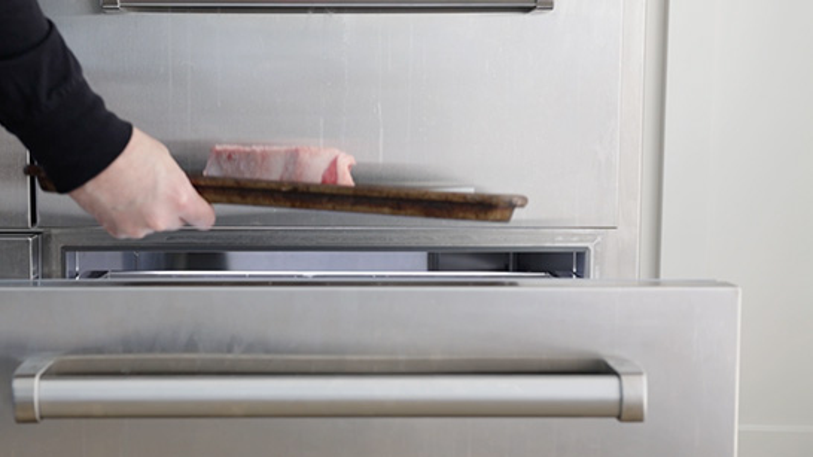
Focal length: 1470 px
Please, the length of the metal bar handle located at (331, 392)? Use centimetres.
53.1 centimetres
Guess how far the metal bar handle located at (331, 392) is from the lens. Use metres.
1.245 metres
